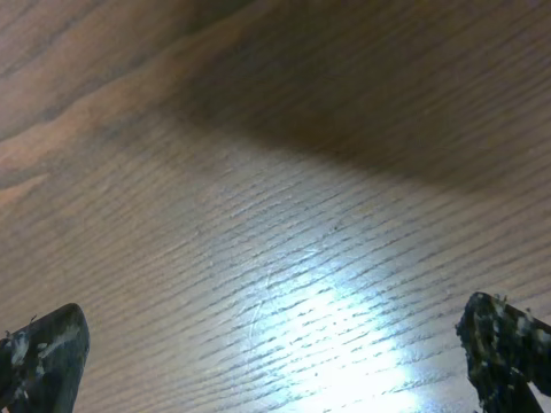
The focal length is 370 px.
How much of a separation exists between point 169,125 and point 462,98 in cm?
11.5

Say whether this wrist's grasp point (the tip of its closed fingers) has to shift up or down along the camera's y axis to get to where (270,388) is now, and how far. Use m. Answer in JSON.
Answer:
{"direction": "down", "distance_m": 0.050}

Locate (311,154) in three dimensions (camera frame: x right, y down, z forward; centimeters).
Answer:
(1.4, -2.1, 15.1)

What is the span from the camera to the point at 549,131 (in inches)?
5.44

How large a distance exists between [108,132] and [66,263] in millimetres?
67

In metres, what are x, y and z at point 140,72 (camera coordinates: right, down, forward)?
(-0.056, -0.056, 0.153)

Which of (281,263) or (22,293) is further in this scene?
(22,293)

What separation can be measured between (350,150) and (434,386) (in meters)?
0.108

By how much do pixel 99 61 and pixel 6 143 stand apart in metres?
0.061

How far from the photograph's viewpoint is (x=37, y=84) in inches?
6.28

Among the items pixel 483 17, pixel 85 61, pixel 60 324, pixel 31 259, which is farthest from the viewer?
pixel 31 259

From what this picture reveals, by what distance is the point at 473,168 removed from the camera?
0.472 feet

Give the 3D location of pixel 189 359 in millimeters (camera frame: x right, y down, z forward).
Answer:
(-41, 73, 176)

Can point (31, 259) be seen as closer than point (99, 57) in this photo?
No

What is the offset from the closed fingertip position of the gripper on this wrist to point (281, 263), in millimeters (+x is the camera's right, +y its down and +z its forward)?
(6, -10, 66)

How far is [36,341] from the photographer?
0.075 metres

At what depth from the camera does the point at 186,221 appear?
0.535ft

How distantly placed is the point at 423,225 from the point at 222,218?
83 millimetres

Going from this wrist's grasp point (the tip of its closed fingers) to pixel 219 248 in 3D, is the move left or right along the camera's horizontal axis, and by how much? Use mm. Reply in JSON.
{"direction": "left", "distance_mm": 21}

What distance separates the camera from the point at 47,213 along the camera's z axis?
0.561ft

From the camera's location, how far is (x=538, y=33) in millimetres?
133

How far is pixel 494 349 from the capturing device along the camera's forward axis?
83 millimetres

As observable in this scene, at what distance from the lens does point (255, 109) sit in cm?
15.0

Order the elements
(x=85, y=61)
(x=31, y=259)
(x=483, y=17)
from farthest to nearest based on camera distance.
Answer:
(x=31, y=259) → (x=85, y=61) → (x=483, y=17)

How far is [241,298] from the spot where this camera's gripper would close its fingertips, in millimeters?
73

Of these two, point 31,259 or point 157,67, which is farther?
point 31,259

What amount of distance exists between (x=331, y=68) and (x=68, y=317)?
4.76 inches
